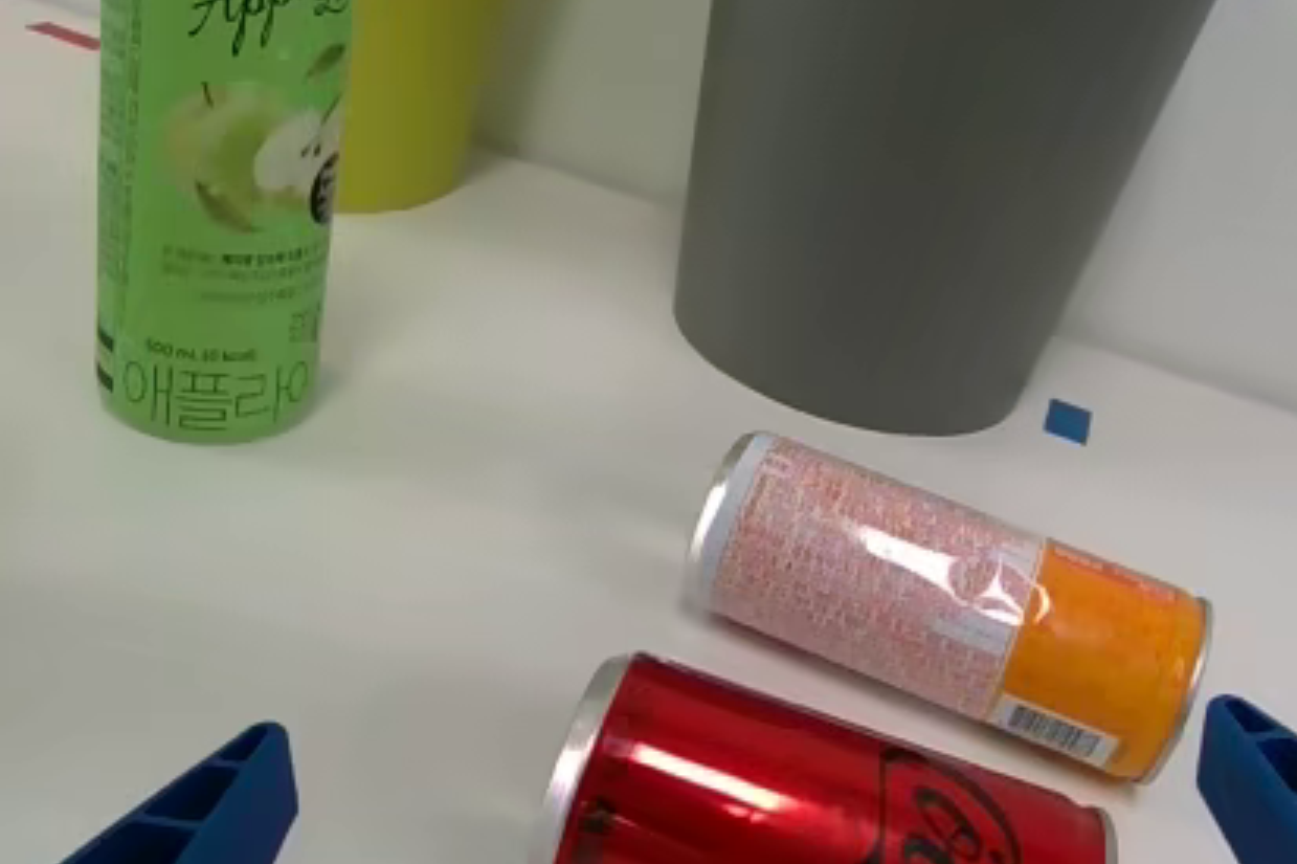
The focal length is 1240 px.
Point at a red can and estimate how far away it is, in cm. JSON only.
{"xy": [830, 862], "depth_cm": 22.3}
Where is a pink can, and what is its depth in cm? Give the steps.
Position in the image: (953, 604)
Endpoints: (703, 505), (1192, 703)
Apparent span = √((1192 - 703)² + (703 - 505)²) = 528 px
Actual span ≈ 13.3 cm
Depth = focal length · actual span / apparent span = 1240 · 13.3 / 528 = 31.2 cm
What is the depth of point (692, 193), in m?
0.502
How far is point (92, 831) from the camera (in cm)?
24.3
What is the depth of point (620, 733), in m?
0.231
